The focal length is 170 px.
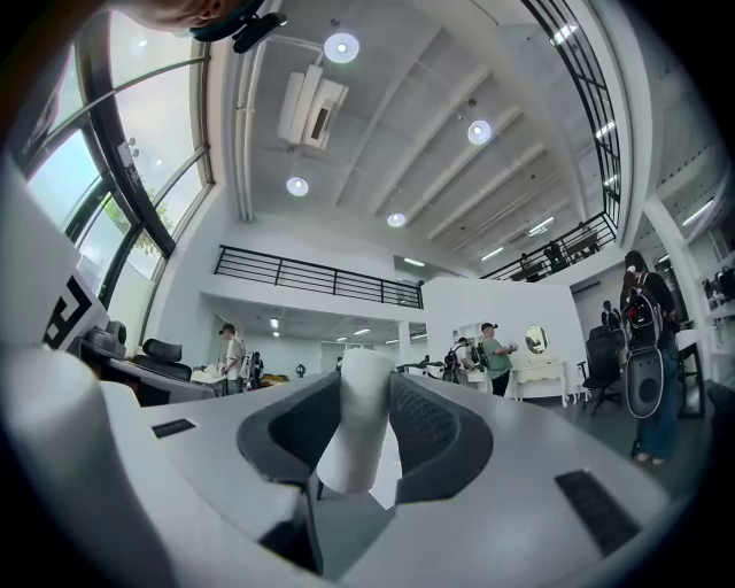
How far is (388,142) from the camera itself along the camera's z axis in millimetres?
3768

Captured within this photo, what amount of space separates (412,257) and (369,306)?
2.934m

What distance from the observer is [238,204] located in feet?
11.981

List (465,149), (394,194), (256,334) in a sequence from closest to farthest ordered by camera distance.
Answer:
(465,149) < (394,194) < (256,334)

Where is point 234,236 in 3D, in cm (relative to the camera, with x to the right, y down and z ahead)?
(-354.1, -146.1, 386.0)

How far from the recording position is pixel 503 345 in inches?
120.28

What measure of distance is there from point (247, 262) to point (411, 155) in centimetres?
510.8

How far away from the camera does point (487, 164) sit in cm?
396.6

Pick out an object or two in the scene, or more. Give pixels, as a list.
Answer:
- small white cylinder (357, 420)

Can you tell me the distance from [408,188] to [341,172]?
2.224 meters

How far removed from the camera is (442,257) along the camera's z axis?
7200 mm

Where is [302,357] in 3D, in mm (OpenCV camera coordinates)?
(-2941, 3047, 7310)

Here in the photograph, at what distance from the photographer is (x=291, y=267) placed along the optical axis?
426.5 cm

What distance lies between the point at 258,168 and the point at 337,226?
2923mm

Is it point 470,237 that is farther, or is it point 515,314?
point 470,237

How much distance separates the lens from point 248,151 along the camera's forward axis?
2.482 metres

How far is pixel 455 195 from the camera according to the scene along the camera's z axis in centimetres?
518.6

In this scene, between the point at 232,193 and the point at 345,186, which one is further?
the point at 345,186
